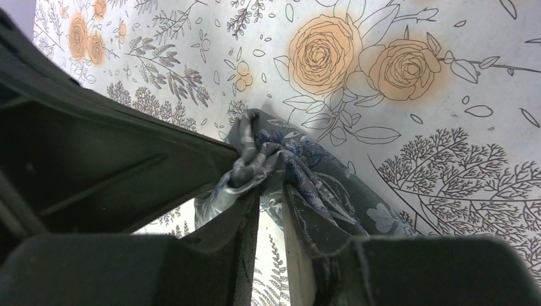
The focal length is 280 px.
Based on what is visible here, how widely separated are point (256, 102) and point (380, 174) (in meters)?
0.082

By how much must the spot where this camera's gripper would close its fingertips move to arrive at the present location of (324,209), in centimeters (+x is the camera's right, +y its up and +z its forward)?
(2.5, -0.7, -2.0)

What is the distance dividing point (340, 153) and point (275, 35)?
75 mm

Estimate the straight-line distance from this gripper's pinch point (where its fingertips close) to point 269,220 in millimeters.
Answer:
30

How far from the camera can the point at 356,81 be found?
0.132 m

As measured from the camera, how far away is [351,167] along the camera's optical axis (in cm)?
13.8

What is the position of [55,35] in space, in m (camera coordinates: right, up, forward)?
(-0.250, 0.139, 0.314)

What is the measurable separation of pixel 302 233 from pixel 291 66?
100 mm

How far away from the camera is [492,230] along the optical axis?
0.109 meters

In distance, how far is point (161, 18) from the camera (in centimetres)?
20.6

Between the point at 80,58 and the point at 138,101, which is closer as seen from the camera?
the point at 138,101

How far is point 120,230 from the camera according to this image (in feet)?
0.381

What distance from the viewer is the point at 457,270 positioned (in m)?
0.031

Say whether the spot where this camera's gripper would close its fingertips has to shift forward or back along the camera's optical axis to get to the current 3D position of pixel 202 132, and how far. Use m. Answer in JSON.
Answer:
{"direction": "forward", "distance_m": 0.045}

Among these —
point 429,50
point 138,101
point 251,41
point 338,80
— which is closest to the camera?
point 429,50

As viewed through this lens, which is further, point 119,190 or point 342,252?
point 119,190

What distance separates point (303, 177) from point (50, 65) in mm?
121

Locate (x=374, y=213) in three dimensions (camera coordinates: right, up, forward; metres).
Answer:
(0.048, -0.027, 0.130)

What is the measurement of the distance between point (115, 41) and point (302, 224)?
0.825 feet

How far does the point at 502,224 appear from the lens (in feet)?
0.350

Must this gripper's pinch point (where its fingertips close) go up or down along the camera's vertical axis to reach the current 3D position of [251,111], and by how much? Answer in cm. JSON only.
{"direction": "up", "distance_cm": 4.4}

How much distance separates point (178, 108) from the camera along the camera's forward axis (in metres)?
0.207

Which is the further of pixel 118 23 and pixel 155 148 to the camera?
pixel 118 23

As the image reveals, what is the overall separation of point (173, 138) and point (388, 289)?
0.108 meters

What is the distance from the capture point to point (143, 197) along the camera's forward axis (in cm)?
12.2

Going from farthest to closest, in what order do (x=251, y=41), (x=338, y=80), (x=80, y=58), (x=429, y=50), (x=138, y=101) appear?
(x=80, y=58) → (x=138, y=101) → (x=251, y=41) → (x=338, y=80) → (x=429, y=50)

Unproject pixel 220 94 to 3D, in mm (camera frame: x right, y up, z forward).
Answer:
(-35, 41, 181)
